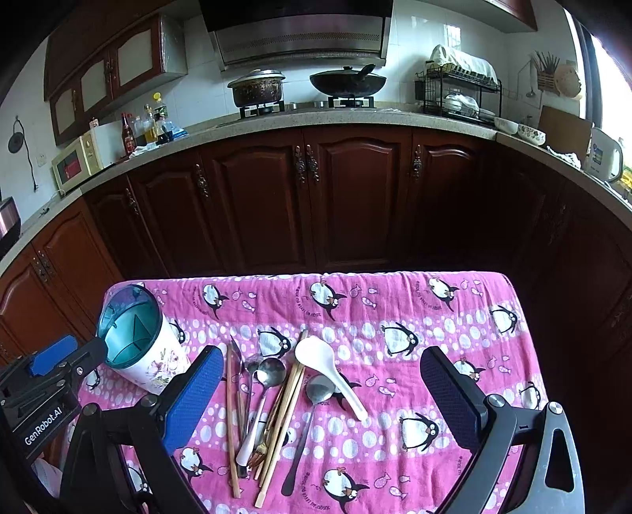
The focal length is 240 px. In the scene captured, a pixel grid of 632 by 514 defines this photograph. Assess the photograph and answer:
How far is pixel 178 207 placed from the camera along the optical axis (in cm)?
89.8

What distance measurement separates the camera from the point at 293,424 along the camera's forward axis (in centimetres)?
26.7

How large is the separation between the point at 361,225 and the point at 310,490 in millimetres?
939

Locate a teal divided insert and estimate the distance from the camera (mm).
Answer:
(130, 336), 281 mm

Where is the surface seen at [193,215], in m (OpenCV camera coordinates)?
(-0.539, -0.282, 0.929)

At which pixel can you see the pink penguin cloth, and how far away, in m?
[394, 316], 0.356 m

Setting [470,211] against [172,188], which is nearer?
[172,188]

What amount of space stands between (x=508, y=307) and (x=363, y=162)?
0.70 meters

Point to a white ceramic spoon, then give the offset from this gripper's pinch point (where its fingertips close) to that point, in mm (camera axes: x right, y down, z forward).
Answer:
(324, 360), offset (7, 75, 200)

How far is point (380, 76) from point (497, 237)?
0.83 meters

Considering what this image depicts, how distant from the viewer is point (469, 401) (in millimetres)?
65

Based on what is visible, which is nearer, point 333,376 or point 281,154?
point 333,376

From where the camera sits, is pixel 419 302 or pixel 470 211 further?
pixel 470 211

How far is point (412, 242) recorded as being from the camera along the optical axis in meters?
1.04

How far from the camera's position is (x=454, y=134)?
2.317 ft

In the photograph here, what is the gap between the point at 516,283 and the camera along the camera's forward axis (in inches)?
28.59

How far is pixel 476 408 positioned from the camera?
0.200 feet

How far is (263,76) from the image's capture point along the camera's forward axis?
0.70 metres

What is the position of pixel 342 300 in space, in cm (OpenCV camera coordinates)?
(3.6, 3.0, 37.2)

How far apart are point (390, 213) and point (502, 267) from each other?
0.54 m

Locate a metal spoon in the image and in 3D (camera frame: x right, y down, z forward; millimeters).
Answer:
(272, 371), at (-64, 126, 319)
